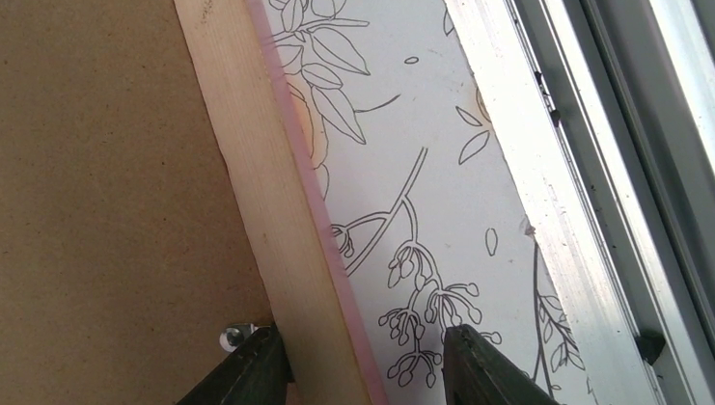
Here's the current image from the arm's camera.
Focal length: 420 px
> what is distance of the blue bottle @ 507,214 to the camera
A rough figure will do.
Blue bottle not visible.
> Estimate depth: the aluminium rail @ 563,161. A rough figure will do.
12 cm.
